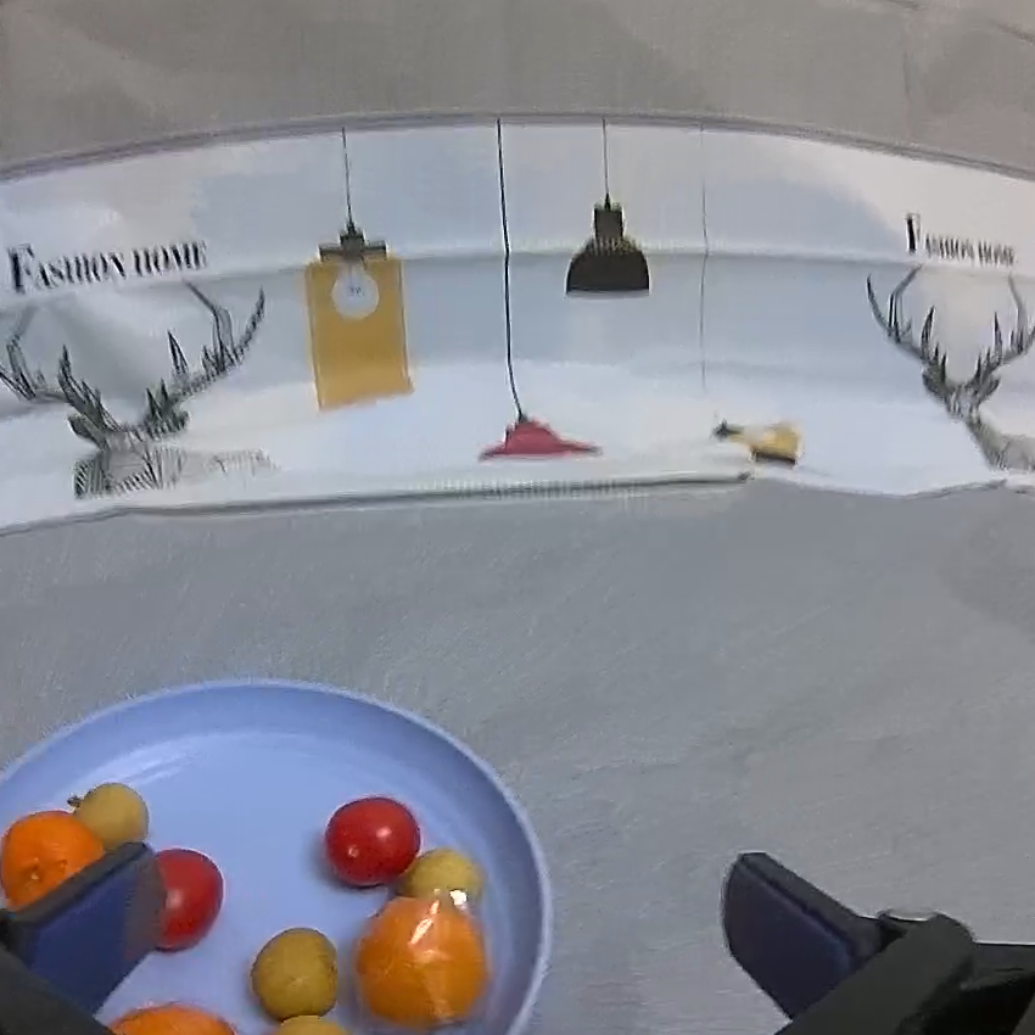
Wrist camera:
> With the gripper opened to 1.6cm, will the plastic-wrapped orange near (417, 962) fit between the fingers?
No.
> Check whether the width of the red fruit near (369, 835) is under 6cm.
Yes.
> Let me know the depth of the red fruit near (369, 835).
27.9cm.
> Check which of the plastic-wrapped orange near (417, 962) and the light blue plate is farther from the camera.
The light blue plate.
